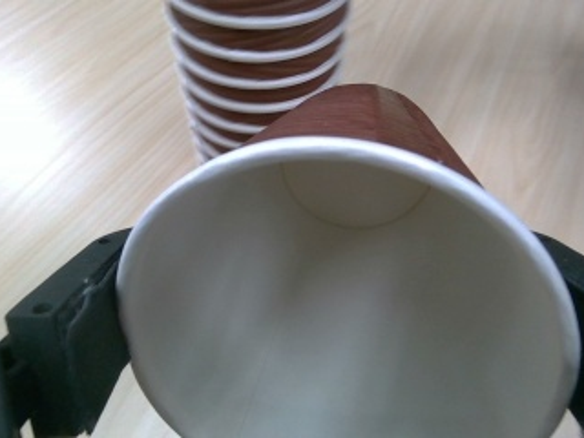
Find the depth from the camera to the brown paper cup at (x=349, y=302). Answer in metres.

approx. 0.122 metres

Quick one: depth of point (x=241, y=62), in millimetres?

approx. 171 millimetres

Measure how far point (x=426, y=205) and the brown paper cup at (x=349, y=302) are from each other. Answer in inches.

approx. 1.7 inches

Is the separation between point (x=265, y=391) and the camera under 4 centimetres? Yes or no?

no

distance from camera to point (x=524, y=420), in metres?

approx. 0.070 metres

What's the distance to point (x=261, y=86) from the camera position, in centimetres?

approx. 17.8 centimetres

